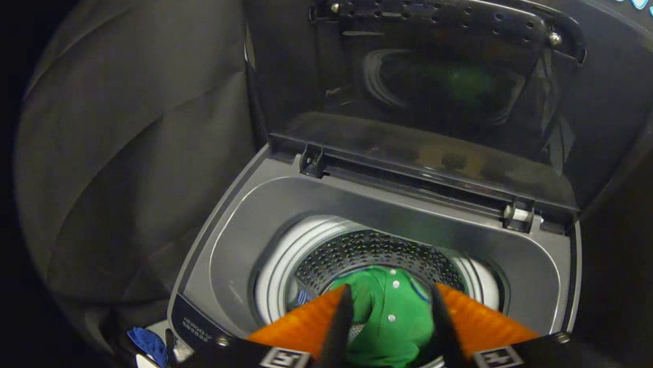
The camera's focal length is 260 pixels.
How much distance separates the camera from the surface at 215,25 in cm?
47.7 cm
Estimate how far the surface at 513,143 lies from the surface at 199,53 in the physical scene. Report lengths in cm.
65.5 cm
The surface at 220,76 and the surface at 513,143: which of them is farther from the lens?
the surface at 220,76
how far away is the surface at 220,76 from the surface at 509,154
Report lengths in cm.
64.9 cm
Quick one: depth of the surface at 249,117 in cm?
70.3 cm
